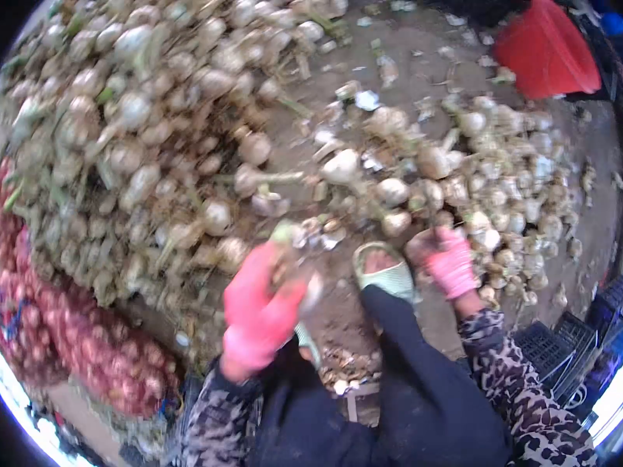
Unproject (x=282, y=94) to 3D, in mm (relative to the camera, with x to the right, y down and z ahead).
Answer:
(-54, -247, 372)

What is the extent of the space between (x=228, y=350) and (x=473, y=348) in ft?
1.028

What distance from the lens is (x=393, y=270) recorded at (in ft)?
1.355

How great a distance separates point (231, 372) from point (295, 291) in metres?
0.110

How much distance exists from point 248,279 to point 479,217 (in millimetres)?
382

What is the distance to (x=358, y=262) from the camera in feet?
1.421

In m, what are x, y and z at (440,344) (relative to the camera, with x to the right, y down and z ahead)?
(0.346, 0.304, 0.528)

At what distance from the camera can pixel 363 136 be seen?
15.49 inches

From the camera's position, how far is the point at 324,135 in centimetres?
39.6

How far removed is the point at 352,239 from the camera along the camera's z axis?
44.5 cm

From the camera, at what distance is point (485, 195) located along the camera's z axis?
0.359m

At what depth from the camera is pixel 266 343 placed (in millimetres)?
204

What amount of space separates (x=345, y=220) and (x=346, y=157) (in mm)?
114

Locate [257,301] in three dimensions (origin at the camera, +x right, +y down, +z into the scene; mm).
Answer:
(-49, 61, 206)

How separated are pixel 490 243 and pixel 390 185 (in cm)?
23.1

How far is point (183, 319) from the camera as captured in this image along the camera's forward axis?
0.490m

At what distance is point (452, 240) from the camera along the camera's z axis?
292 mm

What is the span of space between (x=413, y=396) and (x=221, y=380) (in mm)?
199
